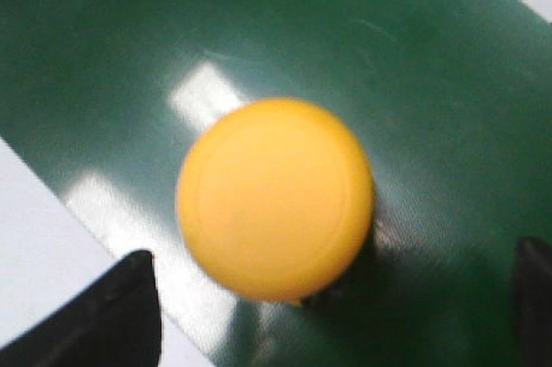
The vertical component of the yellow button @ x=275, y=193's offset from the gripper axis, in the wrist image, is 1.8 centimetres up.
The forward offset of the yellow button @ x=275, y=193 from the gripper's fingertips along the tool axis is 0.6 centimetres.
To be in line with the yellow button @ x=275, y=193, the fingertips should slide 1.4 centimetres to the left.
